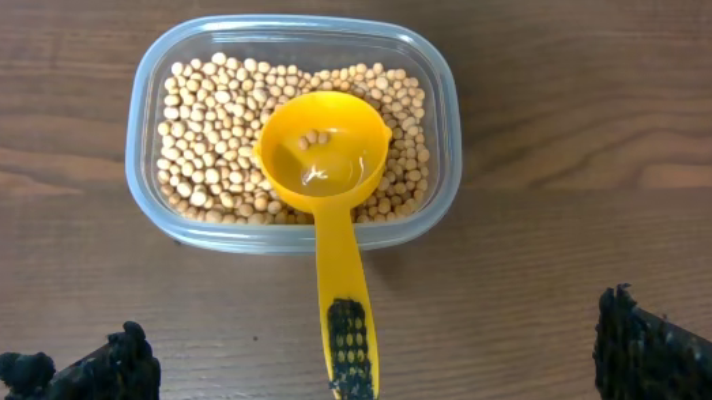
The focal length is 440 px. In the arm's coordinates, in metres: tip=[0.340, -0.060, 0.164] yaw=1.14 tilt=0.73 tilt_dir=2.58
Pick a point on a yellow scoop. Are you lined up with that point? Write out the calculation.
Yellow scoop: pixel (323, 173)
Spot straight below the gripper: (333, 345)
Offset right in the image ~ -0.005 m
Offset up in the image ~ 0.088 m
Image right, in the arm's axes = (cos(yaw), sin(yaw)) = (cos(1.14), sin(1.14)) = (0.418, 0.909)
Image up, in the arm's axes = (-sin(yaw), cos(yaw)) = (-0.909, 0.418)
Move = offset right * image right + offset up * image up = -0.005 * (0.418, 0.909) + 0.088 * (-0.909, 0.418) = (-0.082, 0.032) m
Goal = tip + move = (0.340, -0.060) + (-0.082, 0.032) = (0.258, -0.028) m
Length of the move = sqrt((-0.082)**2 + 0.032**2) = 0.088 m
Lined up (within 0.02 m)? 0.088 >= 0.02, so no
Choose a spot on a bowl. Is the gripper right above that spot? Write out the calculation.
Bowl: pixel (316, 42)
Spot straight below the gripper: (333, 345)
Offset right in the image ~ -0.012 m
Offset up in the image ~ 0.155 m
Image right, in the arm's axes = (cos(yaw), sin(yaw)) = (cos(1.14), sin(1.14)) = (0.418, 0.909)
Image up, in the arm's axes = (-sin(yaw), cos(yaw)) = (-0.909, 0.418)
Move = offset right * image right + offset up * image up = -0.012 * (0.418, 0.909) + 0.155 * (-0.909, 0.418) = (-0.146, 0.054) m
Goal = tip + move = (0.340, -0.060) + (-0.146, 0.054) = (0.194, -0.006) m
Length of the move = sqrt((-0.146)**2 + 0.054**2) = 0.156 m
Lined up (within 0.02 m)? 0.156 >= 0.02, so no
